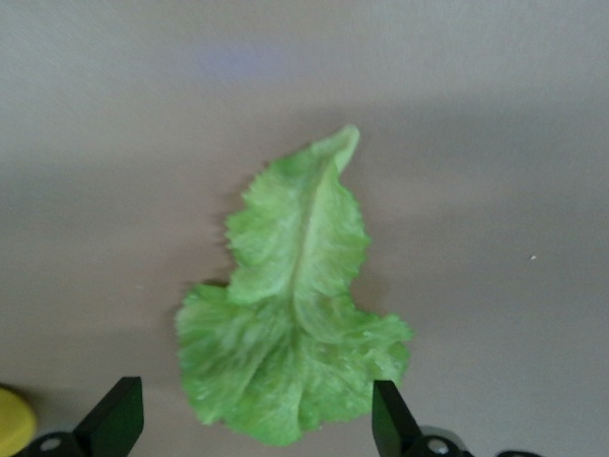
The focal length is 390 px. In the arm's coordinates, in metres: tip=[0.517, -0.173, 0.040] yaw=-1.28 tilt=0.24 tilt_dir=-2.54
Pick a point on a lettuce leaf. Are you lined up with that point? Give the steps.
Lettuce leaf: pixel (293, 310)
Going straight down, the gripper lands at: (259, 349)
Offset right in the image ≈ 0.017 m
Offset up in the image ≈ 0.020 m
Image right, in the arm's axes = (cos(yaw), sin(yaw)) = (cos(-1.28), sin(-1.28)) = (0.287, -0.958)
Image up, in the arm's axes = (-sin(yaw), cos(yaw)) = (0.958, 0.287)
Move = offset right × image right + offset up × image up = 0.017 × (0.287, -0.958) + 0.020 × (0.958, 0.287) = (0.024, -0.011) m
Goal = tip + move = (0.517, -0.173) + (0.024, -0.011) = (0.541, -0.184) m
Distance to move = √(0.024² + (-0.011)²) = 0.026 m
Lined up (within 0.02 m)? 0.026 ≥ 0.02, so no
